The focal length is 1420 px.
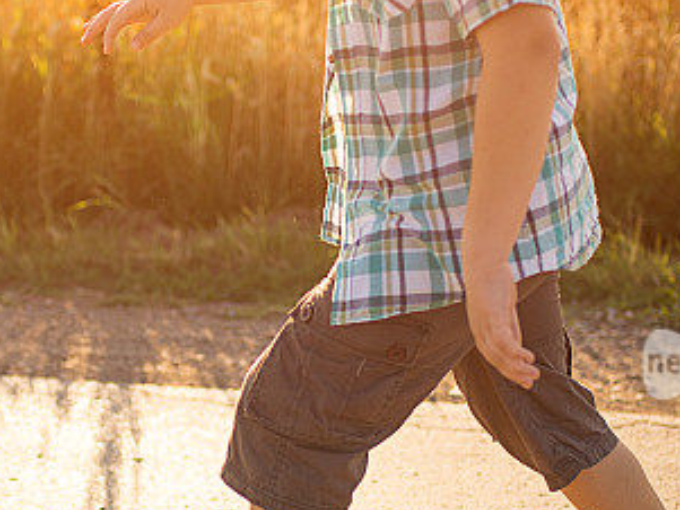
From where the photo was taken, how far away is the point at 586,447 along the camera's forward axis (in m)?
2.48

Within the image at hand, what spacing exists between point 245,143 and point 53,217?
0.97m

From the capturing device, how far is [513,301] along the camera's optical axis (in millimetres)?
2122

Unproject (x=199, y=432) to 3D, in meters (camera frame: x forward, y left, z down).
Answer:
(4.11, 0.41, 0.52)

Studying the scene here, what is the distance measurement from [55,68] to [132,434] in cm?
300

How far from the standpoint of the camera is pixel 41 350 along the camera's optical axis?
4.77m

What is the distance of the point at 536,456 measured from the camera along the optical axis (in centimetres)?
248

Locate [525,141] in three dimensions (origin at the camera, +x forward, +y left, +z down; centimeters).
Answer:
(208, -26, -16)

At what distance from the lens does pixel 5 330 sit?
195 inches

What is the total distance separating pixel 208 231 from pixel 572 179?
387cm

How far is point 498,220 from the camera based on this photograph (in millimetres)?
2094

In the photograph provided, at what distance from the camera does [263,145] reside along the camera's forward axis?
250 inches

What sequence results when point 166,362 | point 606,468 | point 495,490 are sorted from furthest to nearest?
point 166,362
point 495,490
point 606,468

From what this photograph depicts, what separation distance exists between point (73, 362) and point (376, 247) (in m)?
2.67

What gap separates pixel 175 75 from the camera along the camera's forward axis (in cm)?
668

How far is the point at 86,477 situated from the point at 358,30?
191 cm

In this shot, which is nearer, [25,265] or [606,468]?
[606,468]

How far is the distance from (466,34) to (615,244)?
3880mm

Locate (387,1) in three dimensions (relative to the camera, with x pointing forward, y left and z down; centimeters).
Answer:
(218, -7, -38)

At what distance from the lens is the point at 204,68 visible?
256 inches

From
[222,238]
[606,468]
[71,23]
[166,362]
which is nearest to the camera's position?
[606,468]

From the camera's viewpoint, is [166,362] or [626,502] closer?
[626,502]

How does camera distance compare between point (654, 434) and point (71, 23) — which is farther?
point (71, 23)
